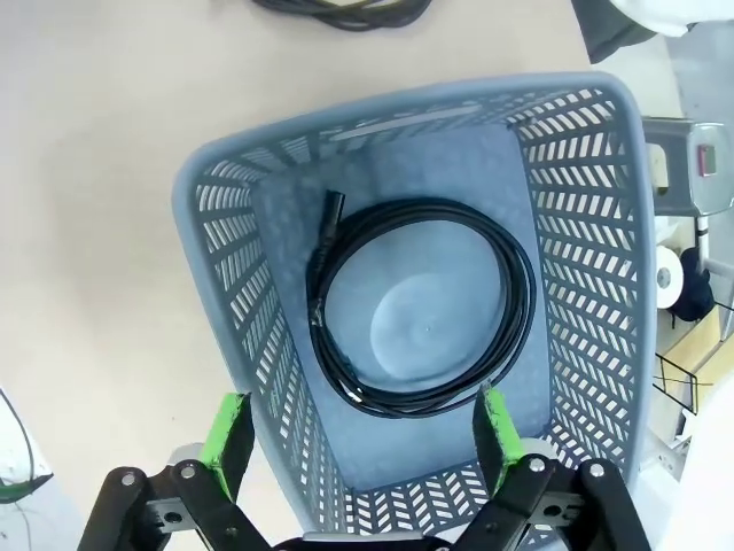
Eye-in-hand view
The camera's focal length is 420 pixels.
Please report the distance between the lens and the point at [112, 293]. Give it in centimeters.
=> Roughly 27.7 centimeters.
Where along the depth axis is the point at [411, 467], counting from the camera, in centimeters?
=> Roughly 34.3 centimeters.
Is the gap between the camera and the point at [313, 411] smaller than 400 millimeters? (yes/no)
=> Yes.
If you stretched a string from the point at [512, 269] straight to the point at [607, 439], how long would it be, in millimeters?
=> Roughly 149 millimeters.
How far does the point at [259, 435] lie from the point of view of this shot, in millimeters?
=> Roughly 184 millimeters.
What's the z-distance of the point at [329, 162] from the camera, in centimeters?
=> Roughly 27.1 centimeters.
